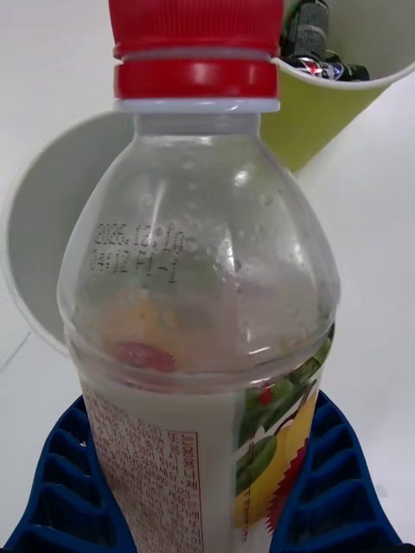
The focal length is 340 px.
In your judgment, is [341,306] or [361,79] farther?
[341,306]

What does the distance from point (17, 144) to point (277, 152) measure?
1.127 ft

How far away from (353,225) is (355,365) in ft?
0.674

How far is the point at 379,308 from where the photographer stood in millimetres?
491

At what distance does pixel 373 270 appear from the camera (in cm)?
49.8

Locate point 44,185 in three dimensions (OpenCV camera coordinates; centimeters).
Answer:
(-13.3, -7.7, 27.8)

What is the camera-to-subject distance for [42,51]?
48.2cm

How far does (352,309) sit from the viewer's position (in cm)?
48.7

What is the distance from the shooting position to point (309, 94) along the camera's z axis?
0.297 metres

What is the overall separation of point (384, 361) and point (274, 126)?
0.354 meters

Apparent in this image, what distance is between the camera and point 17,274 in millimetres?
254

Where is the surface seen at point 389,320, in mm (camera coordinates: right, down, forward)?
(265, 62, 489)

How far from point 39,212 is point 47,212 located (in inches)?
0.44

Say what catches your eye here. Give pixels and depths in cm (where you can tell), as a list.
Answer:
- gray bin (53, 216): 30.9 cm
- plastic bottle (203, 286)
- green bin (320, 121): 34.3 cm

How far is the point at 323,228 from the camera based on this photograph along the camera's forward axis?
0.502 meters

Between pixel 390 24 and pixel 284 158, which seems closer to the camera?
pixel 390 24

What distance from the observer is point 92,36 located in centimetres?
49.8

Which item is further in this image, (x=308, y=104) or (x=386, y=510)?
(x=386, y=510)
